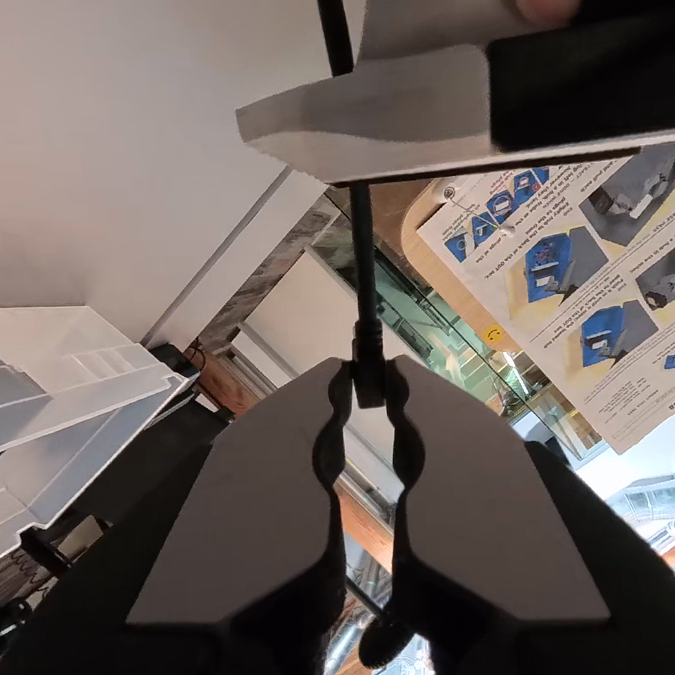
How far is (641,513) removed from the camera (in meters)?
2.483

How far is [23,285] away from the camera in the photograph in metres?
0.348

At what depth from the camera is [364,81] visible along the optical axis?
0.277ft

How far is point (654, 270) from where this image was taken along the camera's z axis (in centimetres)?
54.1

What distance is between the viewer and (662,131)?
66 mm

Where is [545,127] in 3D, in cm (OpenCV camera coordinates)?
(3.1, -3.0, 7.2)

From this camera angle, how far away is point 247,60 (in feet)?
1.134

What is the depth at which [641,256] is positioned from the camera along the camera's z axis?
0.536m

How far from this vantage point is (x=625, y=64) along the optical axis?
0.067m

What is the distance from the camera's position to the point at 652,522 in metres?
2.626
